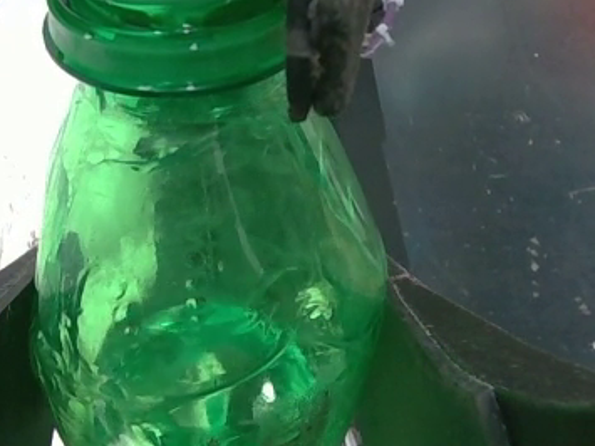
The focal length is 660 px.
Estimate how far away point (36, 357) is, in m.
0.11
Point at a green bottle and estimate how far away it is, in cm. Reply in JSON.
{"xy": [212, 262], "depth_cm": 8.6}
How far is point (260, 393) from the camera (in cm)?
9.1
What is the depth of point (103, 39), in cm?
7.4
